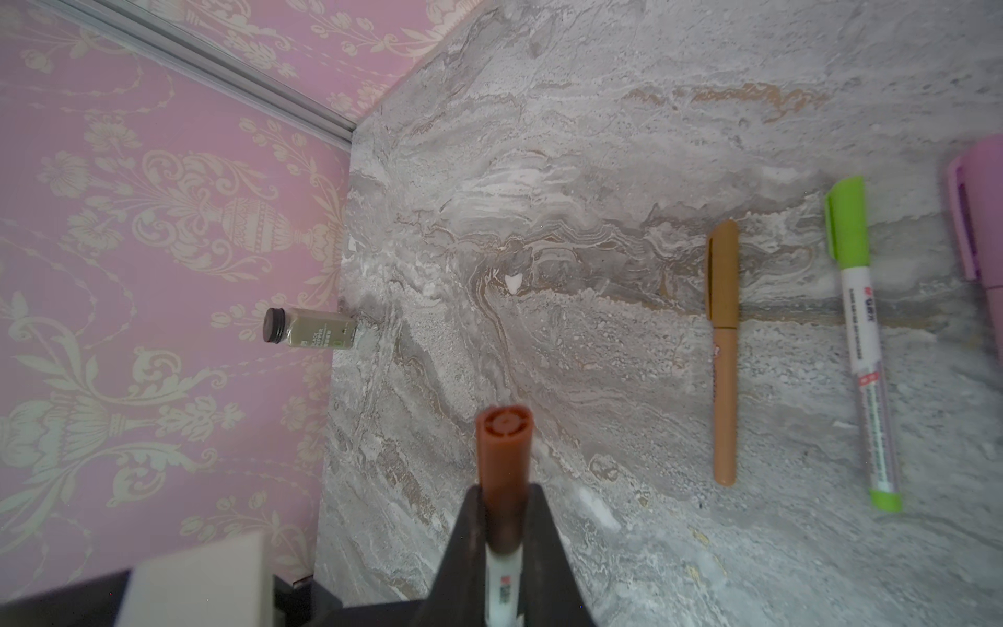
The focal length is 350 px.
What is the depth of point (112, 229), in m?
0.44
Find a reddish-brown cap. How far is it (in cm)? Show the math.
Pixel: (503, 423)
Endpoints: (505, 406), (505, 553)
Apparent size = 553 - 406 = 147 px
True size: about 3.5 cm
Distance = focal length * true size / apparent size = 350 * 3.5 / 147 = 8.3 cm
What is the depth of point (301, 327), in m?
0.46
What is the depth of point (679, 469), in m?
0.21
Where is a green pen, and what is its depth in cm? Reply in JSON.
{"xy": [844, 201], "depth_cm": 17.0}
